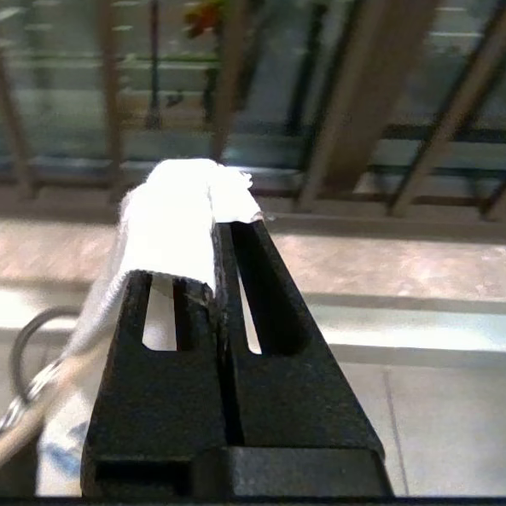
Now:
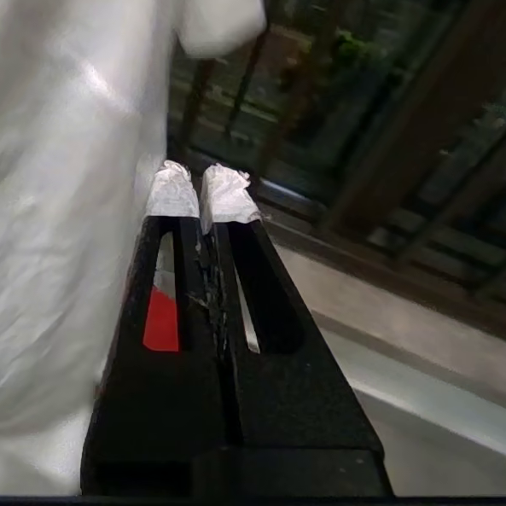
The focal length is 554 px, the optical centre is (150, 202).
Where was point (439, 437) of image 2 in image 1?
[493, 362]
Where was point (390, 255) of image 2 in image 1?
[388, 201]
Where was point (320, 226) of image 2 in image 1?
[302, 198]
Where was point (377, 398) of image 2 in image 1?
[417, 348]
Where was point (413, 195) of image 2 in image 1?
[396, 124]
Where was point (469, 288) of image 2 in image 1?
[483, 206]
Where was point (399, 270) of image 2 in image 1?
[401, 212]
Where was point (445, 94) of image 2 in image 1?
[401, 5]
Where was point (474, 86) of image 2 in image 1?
out of view
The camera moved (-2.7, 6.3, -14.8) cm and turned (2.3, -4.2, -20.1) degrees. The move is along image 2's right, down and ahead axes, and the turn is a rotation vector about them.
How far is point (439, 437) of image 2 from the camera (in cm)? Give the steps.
Same point in image 1: (493, 362)
Lens distortion: small
With the camera's turn undone = (493, 362) rotated by (-2.3, 4.2, 20.1) degrees = (471, 517)
Shift in y = 517 - 437 = 80 px
Pixels from centre = 517 - 202 = 315 px
Depth = (focal length × move down - pixels from centre × move ahead) / shift = (554 × 6.3 - 315 × (-14.8)) / 80 = (3490.2 - (-4662)) / 80 = 8152.2 / 80 = 101.9 cm
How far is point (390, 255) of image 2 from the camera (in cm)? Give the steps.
Same point in image 1: (388, 201)
Lens distortion: small
With the camera's turn undone = (388, 201) rotated by (-2.3, 4.2, 20.1) degrees = (419, 315)
Shift in y = 315 - 255 = 60 px
Pixels from centre = 315 - 202 = 113 px
Depth = (focal length × move down - pixels from centre × move ahead) / shift = (554 × 6.3 - 113 × (-14.8)) / 60 = (3490.2 - (-1672.4)) / 60 = 5162.6 / 60 = 86.0 cm
